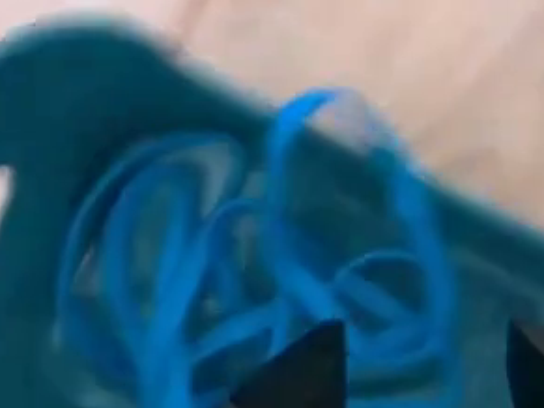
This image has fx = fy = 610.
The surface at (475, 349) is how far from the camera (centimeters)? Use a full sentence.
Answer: Measured from the camera, the surface at (475, 349) is 15.7 centimetres away.
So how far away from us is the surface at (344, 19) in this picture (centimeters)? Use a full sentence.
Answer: Seen from the camera, the surface at (344, 19) lies at a depth of 16.2 centimetres.
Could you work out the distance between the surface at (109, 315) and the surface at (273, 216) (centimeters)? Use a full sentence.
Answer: Taking depth into account, the surface at (109, 315) and the surface at (273, 216) are 4.9 centimetres apart.
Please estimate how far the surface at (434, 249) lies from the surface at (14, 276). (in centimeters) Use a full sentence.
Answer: distance from the surface at (434, 249) to the surface at (14, 276) is roughly 10.0 centimetres
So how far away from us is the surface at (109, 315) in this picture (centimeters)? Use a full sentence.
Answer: In this image, the depth of the surface at (109, 315) is roughly 16.2 centimetres.
